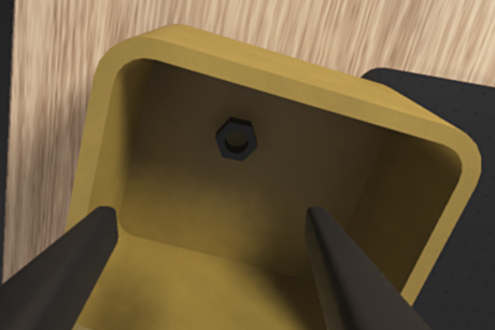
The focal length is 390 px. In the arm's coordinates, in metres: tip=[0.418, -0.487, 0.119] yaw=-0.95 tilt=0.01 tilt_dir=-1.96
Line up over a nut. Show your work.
Nut: pixel (233, 150)
Where the gripper would land: (223, 137)
Gap right in the image ≈ 0.006 m
Gap up in the image ≈ -0.009 m
Image right, in the arm's axes = (cos(yaw), sin(yaw)) = (cos(-0.95), sin(-0.95)) = (0.582, -0.813)
Image up, in the arm's axes = (-sin(yaw), cos(yaw)) = (0.813, 0.582)
Move = gap right × image right + gap up × image up = 0.006 × (0.582, -0.813) + (-0.009) × (0.813, 0.582) = (-0.004, -0.010) m
New position = tip + move = (0.418, -0.487) + (-0.004, -0.010) = (0.414, -0.497) m
Distance to move = √((-0.004)² + (-0.010)²) = 0.011 m
Lined up to begin with (within 0.02 m)? 0.011 < 0.02, so yes
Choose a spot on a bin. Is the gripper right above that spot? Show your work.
Bin: pixel (243, 223)
Where the gripper would land: (223, 137)
Gap right in the image ≈ 0.011 m
Gap up in the image ≈ -0.057 m
Image right, in the arm's axes = (cos(yaw), sin(yaw)) = (cos(-0.95), sin(-0.95)) = (0.582, -0.813)
Image up, in the arm's axes = (-sin(yaw), cos(yaw)) = (0.813, 0.582)
Move = gap right × image right + gap up × image up = 0.011 × (0.582, -0.813) + (-0.057) × (0.813, 0.582) = (-0.040, -0.042) m
New position = tip + move = (0.418, -0.487) + (-0.040, -0.042) = (0.378, -0.529) m
Distance to move = √((-0.040)² + (-0.042)²) = 0.058 m
Lined up (within 0.02 m)? 0.058 ≥ 0.02, so no
